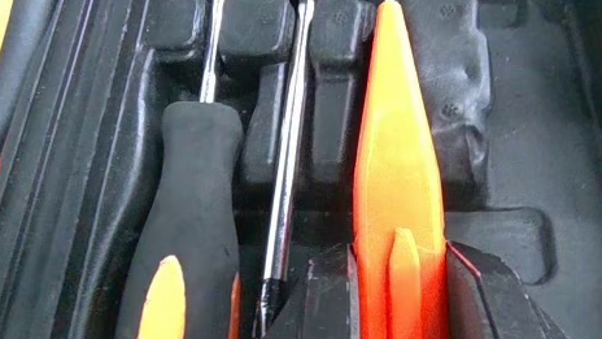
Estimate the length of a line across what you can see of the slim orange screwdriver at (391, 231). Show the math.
Actual size ≈ 1.6 cm
Edges: (354, 233), (444, 230)
Apparent size = √((444 − 354)² + (233 − 230)²) = 90 px
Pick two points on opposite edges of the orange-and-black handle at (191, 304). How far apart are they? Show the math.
Actual size ≈ 2.1 cm
Edges: (123, 297), (238, 309)
Apparent size = √((238 − 123)² + (309 − 297)²) = 116 px
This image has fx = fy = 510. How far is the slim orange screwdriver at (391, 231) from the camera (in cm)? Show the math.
Distance = focal length × actual size ÷ apparent size = 510 × 1.6 ÷ 90 = 9.1 cm
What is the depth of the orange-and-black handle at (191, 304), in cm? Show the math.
Distance = focal length × actual size ÷ apparent size = 510 × 2.1 ÷ 116 = 9.2 cm
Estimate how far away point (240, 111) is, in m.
0.119
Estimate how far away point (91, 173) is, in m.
0.099
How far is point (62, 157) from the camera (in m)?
0.101
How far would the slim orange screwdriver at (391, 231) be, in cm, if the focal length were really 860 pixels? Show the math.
Distance = focal length × actual size ÷ apparent size = 860 × 1.6 ÷ 90 = 15.3 cm
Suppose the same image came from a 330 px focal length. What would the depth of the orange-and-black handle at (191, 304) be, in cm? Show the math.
Distance = focal length × actual size ÷ apparent size = 330 × 2.1 ÷ 116 = 6.0 cm
